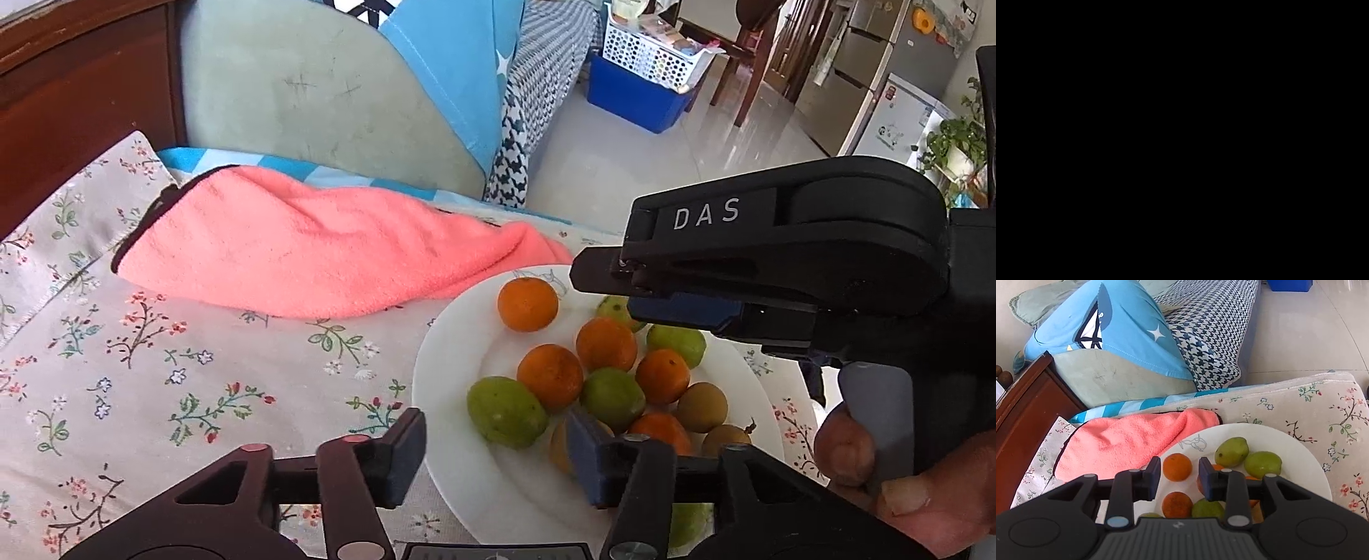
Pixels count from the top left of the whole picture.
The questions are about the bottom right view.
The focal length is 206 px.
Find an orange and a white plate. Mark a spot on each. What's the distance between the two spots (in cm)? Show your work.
Orange: pixel (1177, 467), depth ≈ 20.5 cm
White plate: pixel (1305, 449), depth ≈ 16.7 cm
Difference in the image plane ≈ 12.3 cm
Depth difference = 20.5 − 16.7 = 3.8 cm
Distance = √(difference in the image plane² + depth difference²) = √(12.3² + 3.8²) = 12.9 cm
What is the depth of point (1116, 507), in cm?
6.4
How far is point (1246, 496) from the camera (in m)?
0.071
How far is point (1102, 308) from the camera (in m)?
0.261
